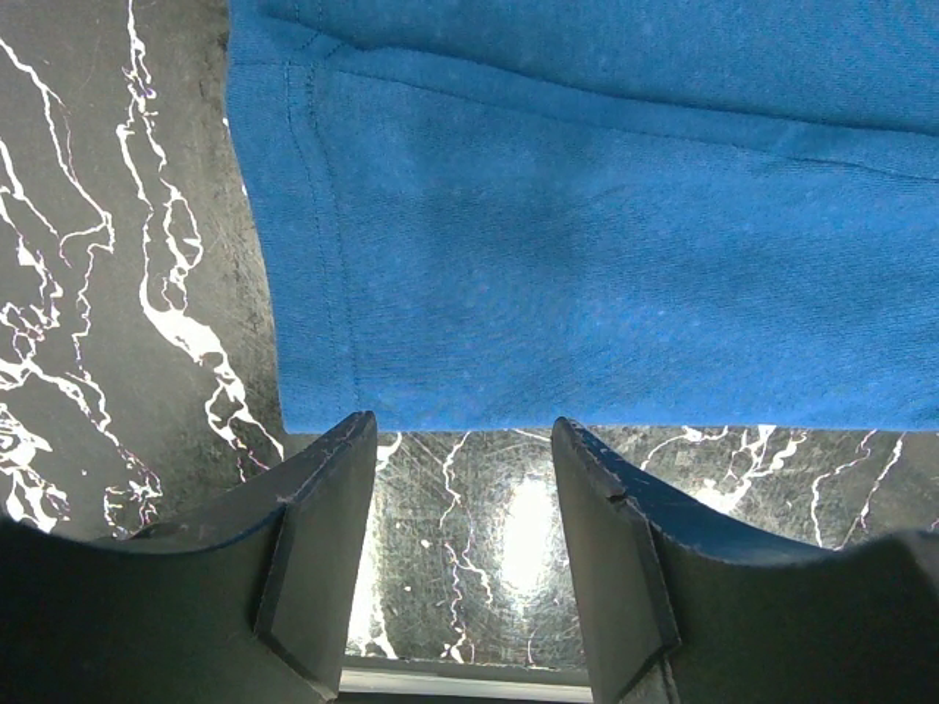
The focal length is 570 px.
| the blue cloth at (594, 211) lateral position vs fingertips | right 39 millimetres |
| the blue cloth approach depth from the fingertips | 66 millimetres |
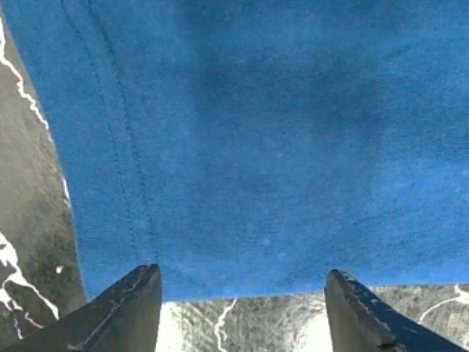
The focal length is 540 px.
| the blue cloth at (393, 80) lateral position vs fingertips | right 44 millimetres |
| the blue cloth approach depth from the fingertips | 50 millimetres |
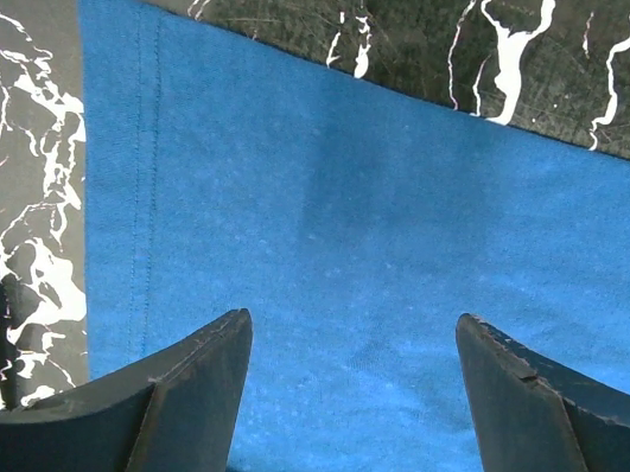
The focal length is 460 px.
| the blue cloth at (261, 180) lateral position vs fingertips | left 36 millimetres |
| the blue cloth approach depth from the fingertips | 58 millimetres |
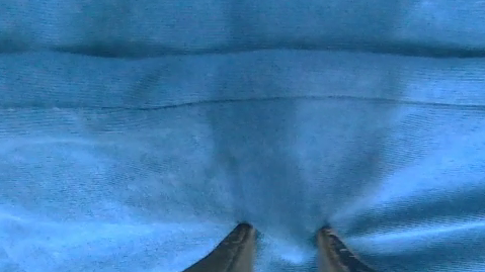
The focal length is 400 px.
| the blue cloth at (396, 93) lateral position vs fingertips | right 29 millimetres |
